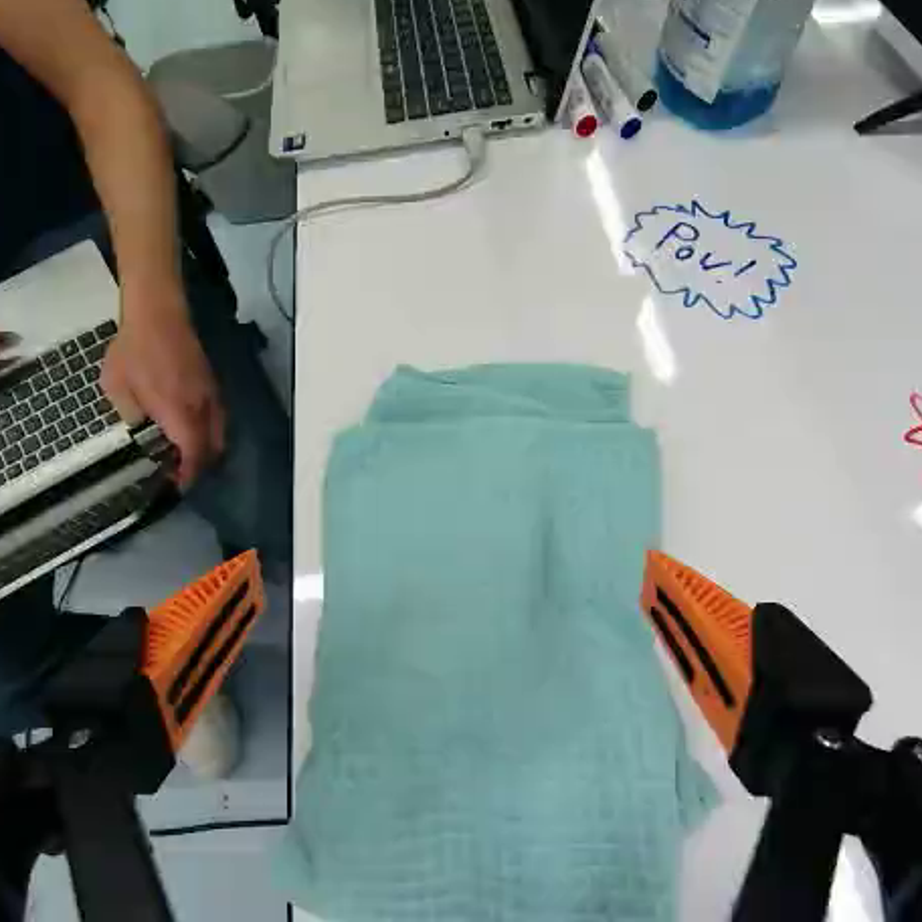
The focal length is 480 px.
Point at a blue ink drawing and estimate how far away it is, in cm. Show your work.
Position in the image: (710, 261)
Endpoints: (628, 226), (784, 292)
Apparent span = √((784 - 628)² + (292 - 226)²) = 169 px
Real span ≈ 10.8 cm
Distance from the camera = focal length · real span / apparent span = 480 · 10.8 / 169 = 30.7 cm
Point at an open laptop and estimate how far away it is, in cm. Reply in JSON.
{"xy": [9, 427], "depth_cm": 45.0}
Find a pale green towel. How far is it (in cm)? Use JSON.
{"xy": [486, 619], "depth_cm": 22.0}
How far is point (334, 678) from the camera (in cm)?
22.0
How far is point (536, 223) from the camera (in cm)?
34.3
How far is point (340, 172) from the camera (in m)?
0.38
